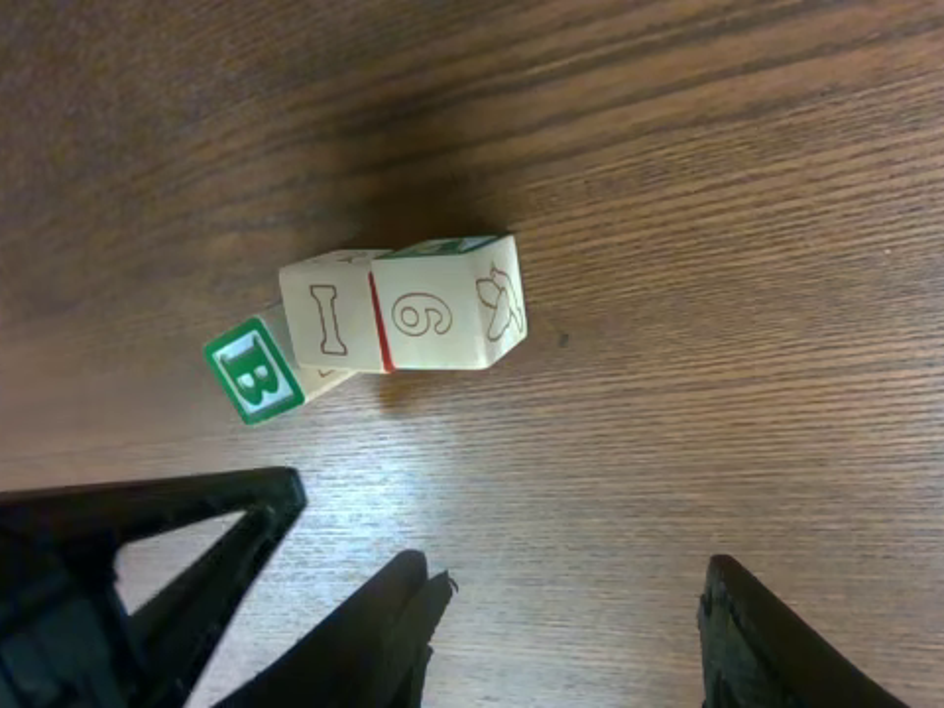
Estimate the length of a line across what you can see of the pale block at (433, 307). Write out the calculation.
Actual span ≈ 3.8 cm
Opposite edges: (381, 316), (521, 294)
Apparent span = √((521 - 381)² + (316 - 294)²) = 142 px
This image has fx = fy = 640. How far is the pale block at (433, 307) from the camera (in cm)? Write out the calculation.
Depth = focal length · actual span / apparent span = 640 · 3.8 / 142 = 17.1 cm
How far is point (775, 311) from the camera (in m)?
0.17
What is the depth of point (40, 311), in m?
0.27
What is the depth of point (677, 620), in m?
0.21
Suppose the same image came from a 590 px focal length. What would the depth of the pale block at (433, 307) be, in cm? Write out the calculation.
Depth = focal length · actual span / apparent span = 590 · 3.8 / 142 = 15.8 cm
